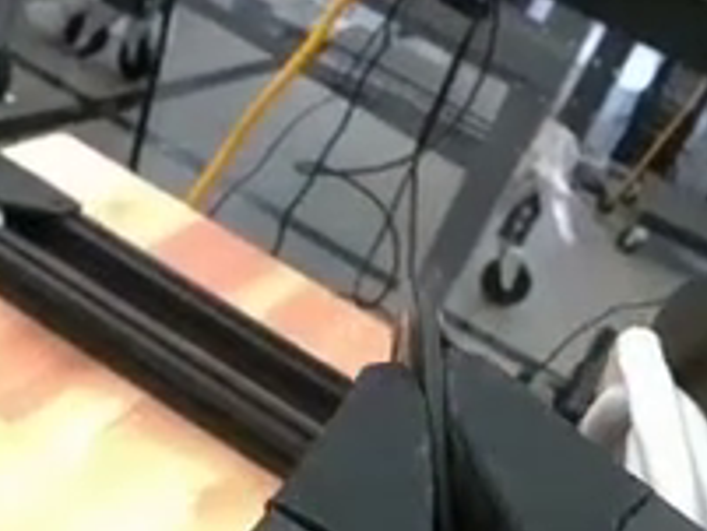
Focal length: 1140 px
Please report the distance between the lens and the surface at <666, 12>. A rough figure will do.
=> 0.8 meters.
Please report the distance between the lens and the surface at <648, 167>. A rough figure will do.
=> 3.6 meters.
Please report the distance between the lens and the surface at <89, 392>. A rough figure will do.
=> 0.5 meters.
Please report the distance between the lens and the surface at <687, 198>. A rough figure will do.
=> 3.6 meters.
Please report the distance between the lens and the surface at <497, 167>. A rough figure will do.
=> 2.1 meters.
